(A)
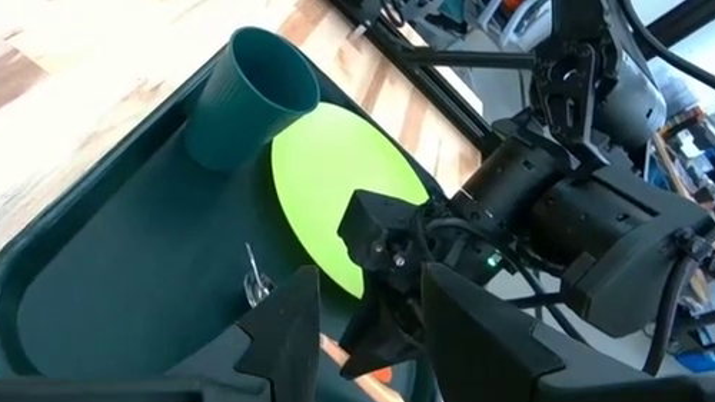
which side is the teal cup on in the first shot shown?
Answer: left
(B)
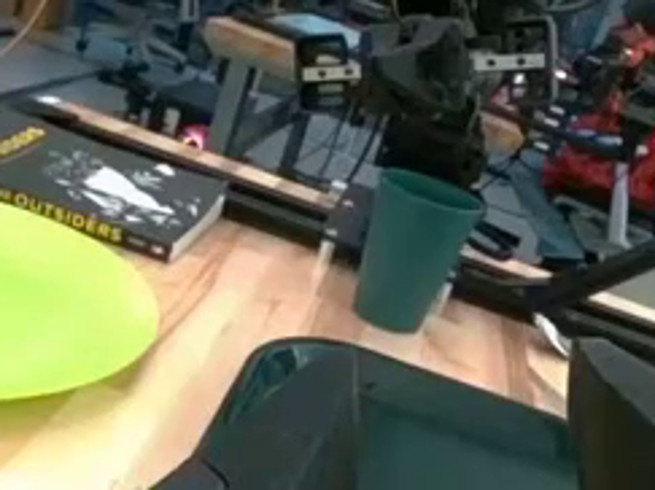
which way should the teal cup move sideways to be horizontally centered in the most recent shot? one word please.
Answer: left
